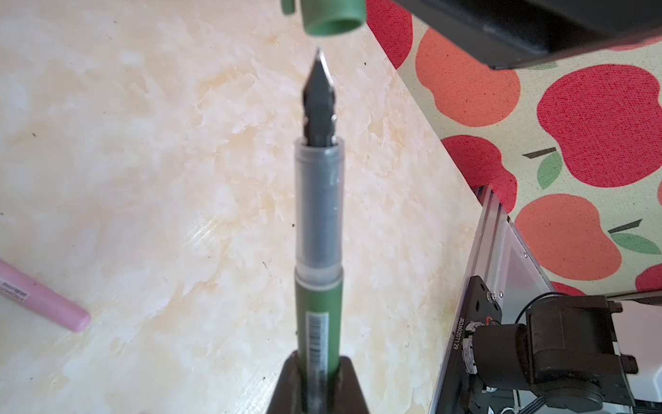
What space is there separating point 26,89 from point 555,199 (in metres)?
0.695

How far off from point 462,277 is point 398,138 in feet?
0.655

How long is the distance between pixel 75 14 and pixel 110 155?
10.4 cm

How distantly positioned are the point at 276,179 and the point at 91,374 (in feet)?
0.591

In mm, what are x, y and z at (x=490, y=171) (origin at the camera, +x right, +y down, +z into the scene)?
(290, -62, 598)

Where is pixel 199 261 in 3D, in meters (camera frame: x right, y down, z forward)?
(-0.094, 0.036, 0.226)

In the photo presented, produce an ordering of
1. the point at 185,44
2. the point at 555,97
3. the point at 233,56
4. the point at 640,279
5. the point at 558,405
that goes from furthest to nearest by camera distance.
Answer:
the point at 640,279, the point at 555,97, the point at 558,405, the point at 233,56, the point at 185,44

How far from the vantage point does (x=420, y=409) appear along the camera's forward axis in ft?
1.085

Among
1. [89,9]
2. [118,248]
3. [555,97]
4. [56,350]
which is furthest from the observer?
[555,97]

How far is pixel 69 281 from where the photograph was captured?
0.176m

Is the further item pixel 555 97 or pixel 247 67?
pixel 555 97

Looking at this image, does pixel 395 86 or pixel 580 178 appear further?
pixel 580 178

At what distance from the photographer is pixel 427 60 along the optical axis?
541mm

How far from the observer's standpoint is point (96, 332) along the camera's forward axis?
17.9cm

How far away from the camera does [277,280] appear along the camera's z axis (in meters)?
0.264

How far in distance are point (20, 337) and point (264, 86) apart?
0.252 meters

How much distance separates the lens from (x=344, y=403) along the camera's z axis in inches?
2.98

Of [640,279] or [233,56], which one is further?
[640,279]

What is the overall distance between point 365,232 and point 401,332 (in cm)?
10.2

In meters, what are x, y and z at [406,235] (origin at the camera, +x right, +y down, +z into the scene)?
(0.091, 0.031, 0.398)

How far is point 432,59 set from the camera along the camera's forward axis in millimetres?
536

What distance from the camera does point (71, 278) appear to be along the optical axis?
0.581 feet

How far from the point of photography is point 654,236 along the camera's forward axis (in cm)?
53.5
